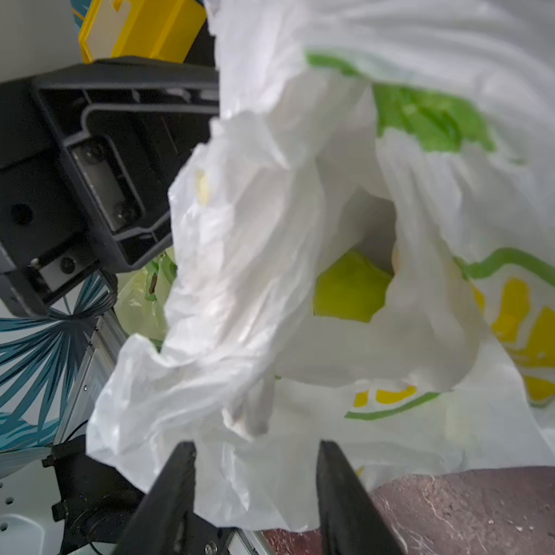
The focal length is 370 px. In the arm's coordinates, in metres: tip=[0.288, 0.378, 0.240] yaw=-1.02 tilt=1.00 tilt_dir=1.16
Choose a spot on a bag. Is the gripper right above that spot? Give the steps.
Bag: pixel (544, 122)
Spot straight below the gripper: (469, 408)
Offset right in the image ≈ 0.072 m
Offset up in the image ≈ 0.053 m
Image right, in the arm's axes = (cos(yaw), sin(yaw)) = (cos(-1.02), sin(-1.02)) = (0.523, -0.852)
Image up, in the arm's axes = (-sin(yaw), cos(yaw)) = (0.852, 0.523)
Move = offset right * image right + offset up * image up = 0.072 * (0.523, -0.852) + 0.053 * (0.852, 0.523) = (0.083, -0.034) m
Goal = tip + move = (0.288, 0.378) + (0.083, -0.034) = (0.371, 0.344) m
Distance to move = sqrt(0.083^2 + (-0.034)^2) = 0.090 m
Lined up (within 0.02 m)? 0.090 >= 0.02, so no
